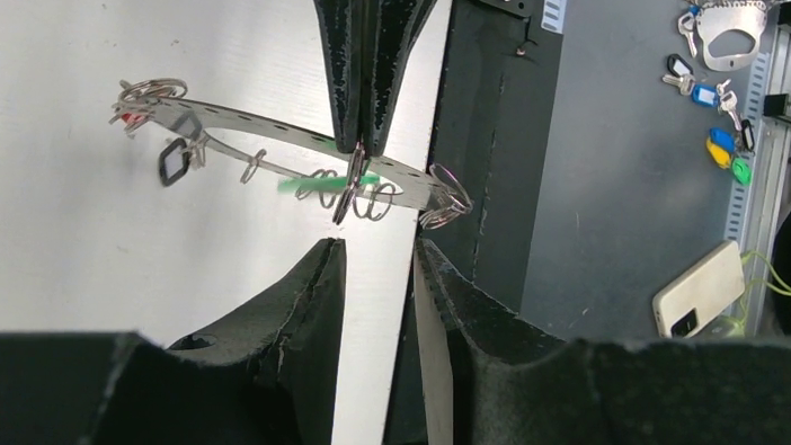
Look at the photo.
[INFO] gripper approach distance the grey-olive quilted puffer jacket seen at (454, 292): Not found.
